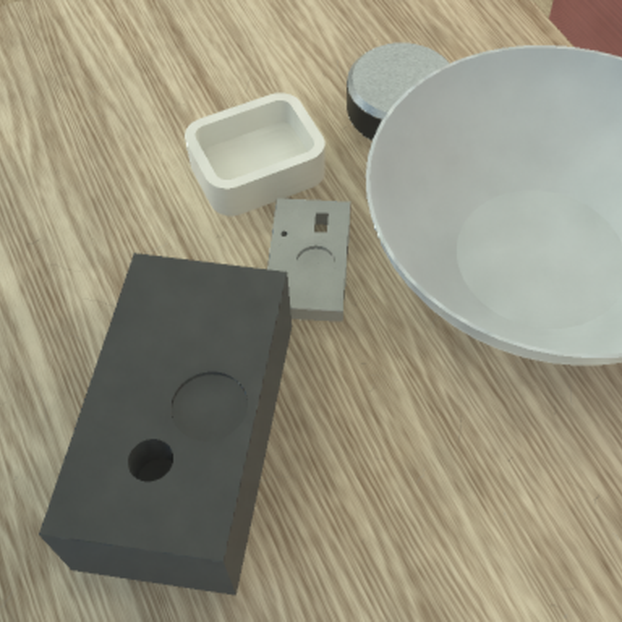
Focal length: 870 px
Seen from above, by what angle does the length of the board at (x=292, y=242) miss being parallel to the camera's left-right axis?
85 deg
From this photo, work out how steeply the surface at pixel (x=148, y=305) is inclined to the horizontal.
0 deg
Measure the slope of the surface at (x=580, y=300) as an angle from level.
0 deg
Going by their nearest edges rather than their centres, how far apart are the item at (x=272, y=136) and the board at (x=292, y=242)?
0.7 cm
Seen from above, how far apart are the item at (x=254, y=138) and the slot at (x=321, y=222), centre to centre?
7.9 cm
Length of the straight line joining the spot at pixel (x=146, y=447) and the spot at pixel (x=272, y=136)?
28.3 cm
